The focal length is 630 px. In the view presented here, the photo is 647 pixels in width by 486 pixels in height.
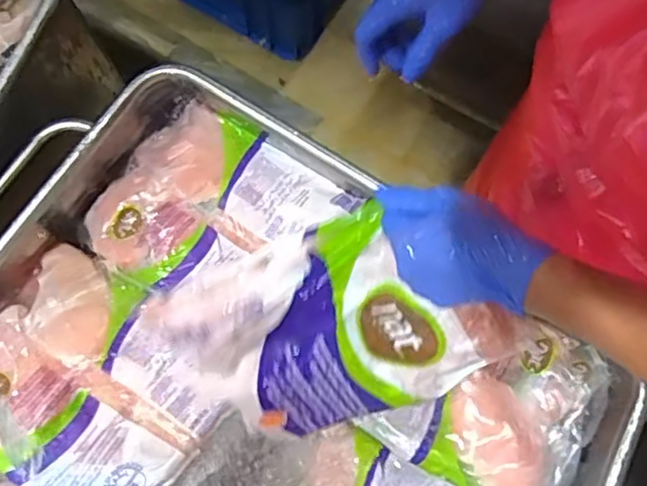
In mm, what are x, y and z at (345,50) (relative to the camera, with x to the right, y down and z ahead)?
(55, -468, 1540)

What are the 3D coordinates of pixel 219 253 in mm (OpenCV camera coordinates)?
(-121, 12, 735)

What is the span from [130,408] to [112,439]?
3.5 cm

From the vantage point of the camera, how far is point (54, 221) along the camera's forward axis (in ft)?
2.509

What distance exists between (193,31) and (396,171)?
23.45 inches

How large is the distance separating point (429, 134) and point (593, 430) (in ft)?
2.872

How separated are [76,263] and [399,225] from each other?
439mm

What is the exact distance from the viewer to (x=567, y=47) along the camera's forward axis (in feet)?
1.110

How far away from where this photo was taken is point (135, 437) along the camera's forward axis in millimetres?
658

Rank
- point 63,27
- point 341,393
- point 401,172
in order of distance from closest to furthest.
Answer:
point 341,393, point 63,27, point 401,172

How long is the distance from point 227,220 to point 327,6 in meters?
0.882

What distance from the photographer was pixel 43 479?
631mm

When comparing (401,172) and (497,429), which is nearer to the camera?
(497,429)

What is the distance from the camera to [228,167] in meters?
0.773

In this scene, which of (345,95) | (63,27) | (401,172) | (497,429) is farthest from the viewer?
(345,95)

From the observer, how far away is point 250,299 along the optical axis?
55.4 cm

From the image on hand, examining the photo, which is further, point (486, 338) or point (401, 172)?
point (401, 172)

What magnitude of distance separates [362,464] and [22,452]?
348 millimetres

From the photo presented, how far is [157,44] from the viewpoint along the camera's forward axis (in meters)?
1.508

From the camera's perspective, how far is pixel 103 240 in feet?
2.496

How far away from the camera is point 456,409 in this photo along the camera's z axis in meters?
0.696

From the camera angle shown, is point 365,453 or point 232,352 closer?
point 232,352

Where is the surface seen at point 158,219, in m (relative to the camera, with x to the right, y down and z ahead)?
(-0.198, -0.028, 0.758)
